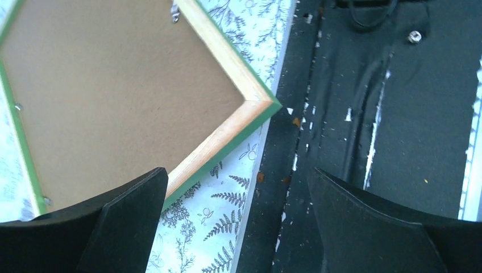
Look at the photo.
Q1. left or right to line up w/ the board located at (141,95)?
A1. Left, as far as I can tell.

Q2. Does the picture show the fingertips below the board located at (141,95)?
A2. Yes.

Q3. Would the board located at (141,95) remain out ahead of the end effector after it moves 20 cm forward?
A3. no

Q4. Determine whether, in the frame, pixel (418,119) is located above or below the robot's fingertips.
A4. In the frame, pixel (418,119) is above the robot's fingertips.

